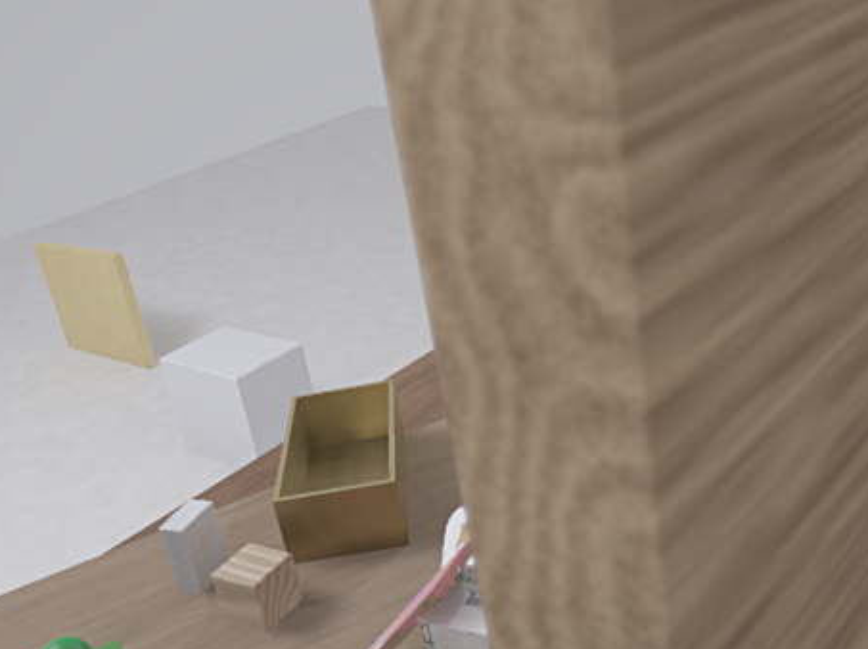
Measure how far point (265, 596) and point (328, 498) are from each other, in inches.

Approx. 4in

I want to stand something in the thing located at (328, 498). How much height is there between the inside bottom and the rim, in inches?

Approx. 2in

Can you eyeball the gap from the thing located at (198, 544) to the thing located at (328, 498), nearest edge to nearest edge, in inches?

Approx. 2in

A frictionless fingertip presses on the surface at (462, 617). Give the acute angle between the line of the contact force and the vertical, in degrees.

Approx. 0°

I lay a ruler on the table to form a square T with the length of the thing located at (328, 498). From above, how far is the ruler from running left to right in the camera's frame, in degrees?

Approx. 1°

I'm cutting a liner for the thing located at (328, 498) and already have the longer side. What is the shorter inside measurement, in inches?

Approx. 3in

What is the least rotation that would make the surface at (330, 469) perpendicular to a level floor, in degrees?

Approx. 90°

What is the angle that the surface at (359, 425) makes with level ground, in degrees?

Approx. 90°

